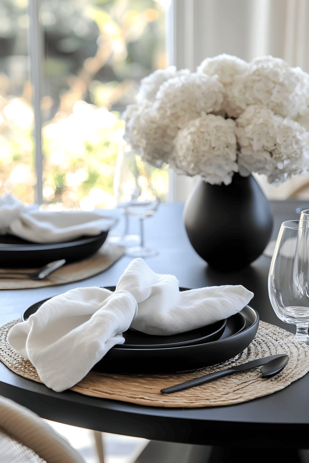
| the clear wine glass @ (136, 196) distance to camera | 60 in |
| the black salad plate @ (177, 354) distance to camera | 35 in |
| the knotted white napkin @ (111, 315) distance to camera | 35 in |
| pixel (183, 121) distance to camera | 51 in |
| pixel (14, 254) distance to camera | 53 in |
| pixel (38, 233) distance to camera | 58 in |
